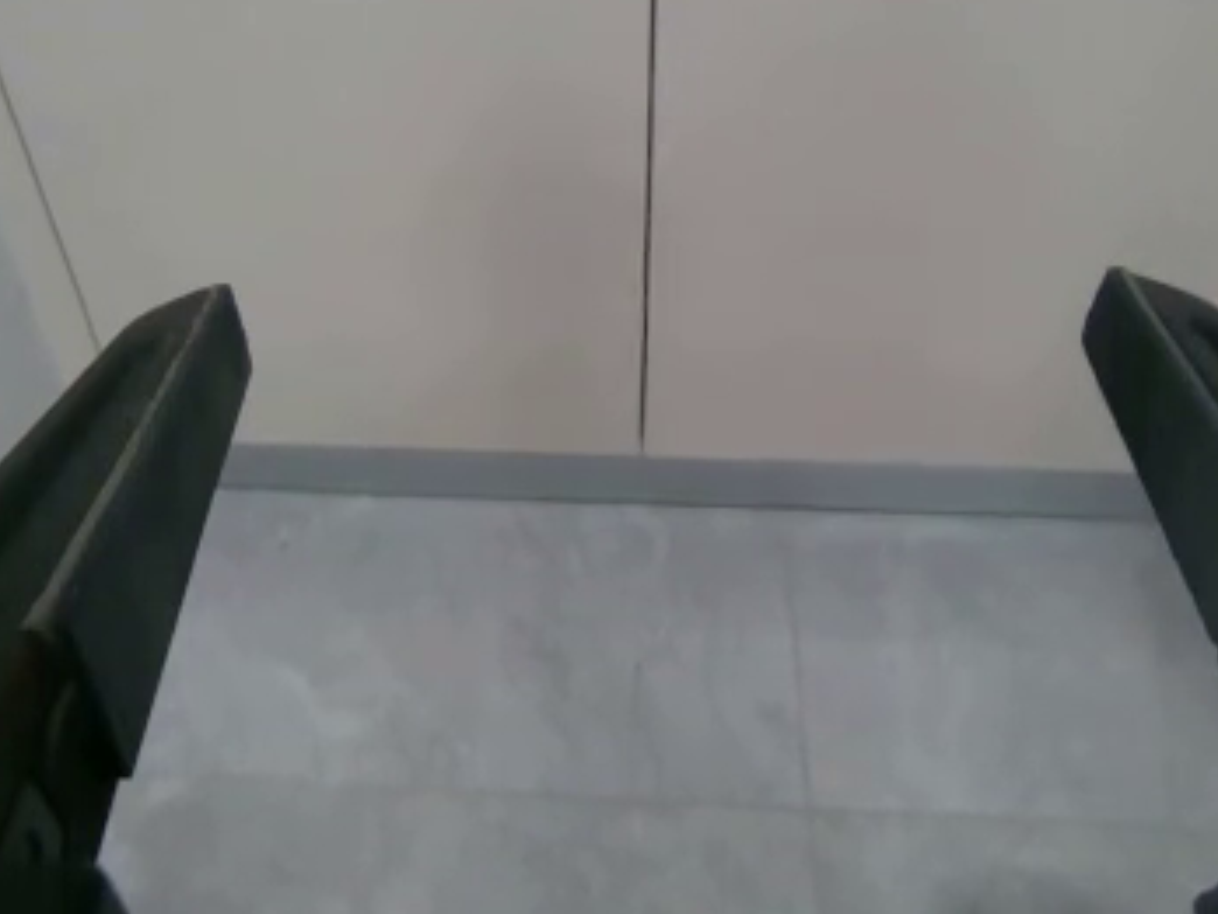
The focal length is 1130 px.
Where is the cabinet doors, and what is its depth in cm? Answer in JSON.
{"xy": [348, 43], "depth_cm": 65.1}
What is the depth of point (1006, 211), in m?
0.712
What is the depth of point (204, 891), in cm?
72.0
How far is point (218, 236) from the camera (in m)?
0.747
